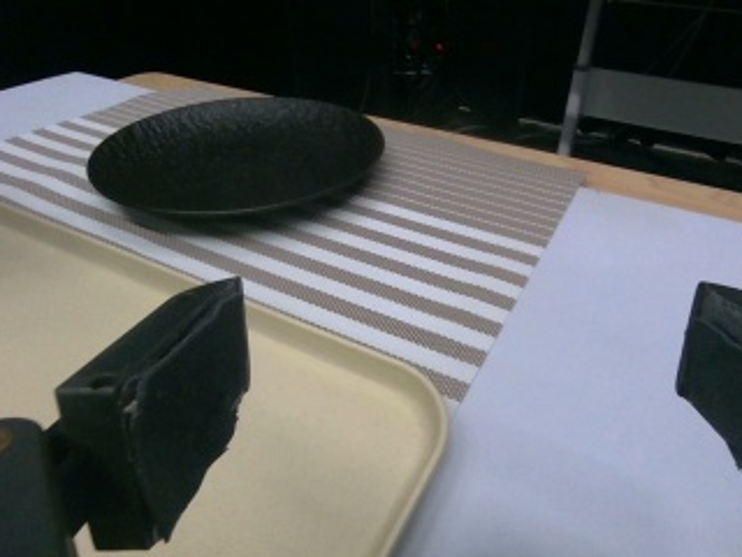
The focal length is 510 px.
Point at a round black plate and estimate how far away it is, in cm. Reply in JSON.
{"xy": [233, 156], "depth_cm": 38.8}
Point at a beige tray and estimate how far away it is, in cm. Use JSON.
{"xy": [35, 293], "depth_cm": 26.1}
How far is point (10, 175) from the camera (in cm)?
37.4
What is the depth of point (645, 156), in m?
1.90
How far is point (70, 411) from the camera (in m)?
0.06
